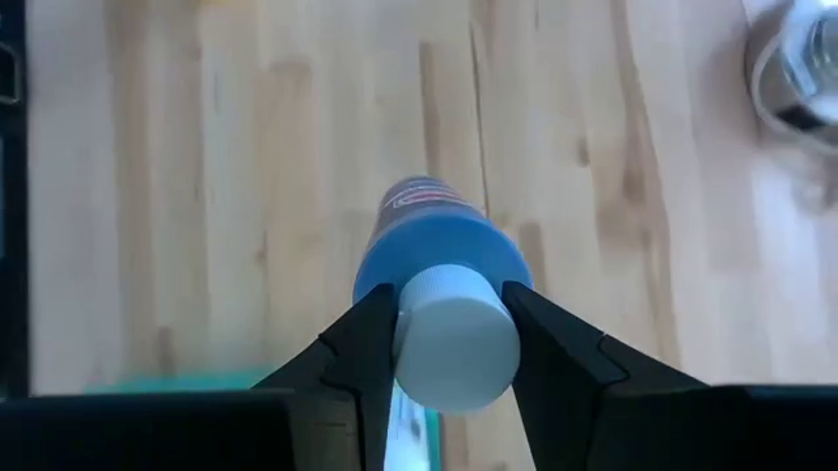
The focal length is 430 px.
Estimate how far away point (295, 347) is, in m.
0.331
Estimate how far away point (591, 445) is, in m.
0.063
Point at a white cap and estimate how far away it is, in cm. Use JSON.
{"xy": [455, 346], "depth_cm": 8.8}
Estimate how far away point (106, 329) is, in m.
0.331
